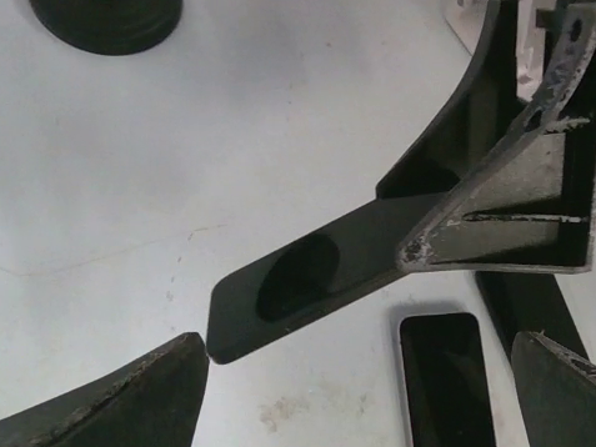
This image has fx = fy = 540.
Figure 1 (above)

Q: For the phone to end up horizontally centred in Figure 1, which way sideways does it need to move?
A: left
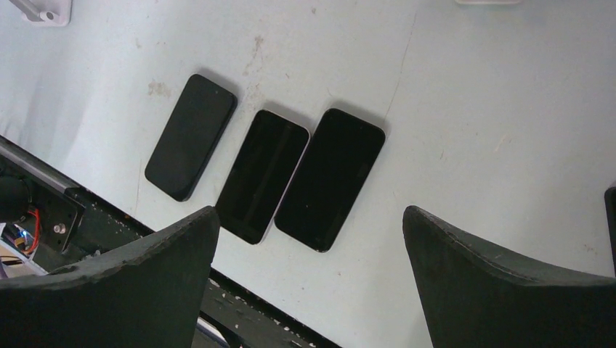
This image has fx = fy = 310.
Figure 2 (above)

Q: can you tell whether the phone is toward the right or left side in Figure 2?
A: left
